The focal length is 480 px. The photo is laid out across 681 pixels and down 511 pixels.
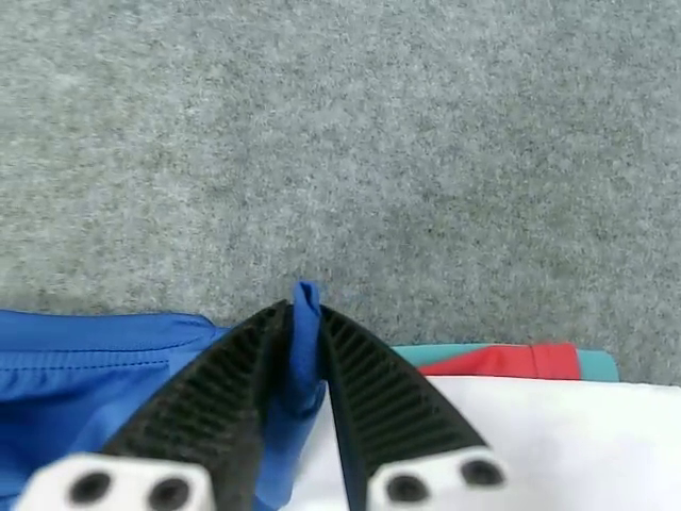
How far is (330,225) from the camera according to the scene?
0.24 m

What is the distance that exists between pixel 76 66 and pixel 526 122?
0.735ft

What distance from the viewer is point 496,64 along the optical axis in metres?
0.25

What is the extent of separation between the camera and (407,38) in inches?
9.83

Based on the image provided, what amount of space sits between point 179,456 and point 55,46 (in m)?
0.22

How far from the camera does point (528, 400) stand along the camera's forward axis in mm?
186

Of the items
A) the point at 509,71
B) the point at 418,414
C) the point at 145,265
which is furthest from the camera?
the point at 509,71

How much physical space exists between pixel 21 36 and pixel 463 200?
227 mm

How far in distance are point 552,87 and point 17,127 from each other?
0.870 ft

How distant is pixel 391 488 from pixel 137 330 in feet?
0.51

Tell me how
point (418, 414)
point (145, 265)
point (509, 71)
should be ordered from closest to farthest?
1. point (418, 414)
2. point (145, 265)
3. point (509, 71)

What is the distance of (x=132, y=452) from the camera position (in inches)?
3.18

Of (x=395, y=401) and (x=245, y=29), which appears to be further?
(x=245, y=29)

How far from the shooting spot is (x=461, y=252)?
242mm

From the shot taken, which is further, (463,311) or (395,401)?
(463,311)

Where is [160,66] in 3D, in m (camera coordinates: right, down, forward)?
(-0.084, -0.088, 0.233)

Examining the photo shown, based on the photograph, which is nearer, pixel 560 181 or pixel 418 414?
pixel 418 414

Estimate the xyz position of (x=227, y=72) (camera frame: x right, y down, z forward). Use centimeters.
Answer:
(-5.3, -8.6, 23.7)

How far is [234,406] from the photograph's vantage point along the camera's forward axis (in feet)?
0.31

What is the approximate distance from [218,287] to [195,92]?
95 mm

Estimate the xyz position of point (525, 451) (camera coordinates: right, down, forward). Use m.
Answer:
(0.071, 0.076, 0.181)

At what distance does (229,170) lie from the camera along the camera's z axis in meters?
0.23

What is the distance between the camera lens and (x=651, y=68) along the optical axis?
10.37 inches
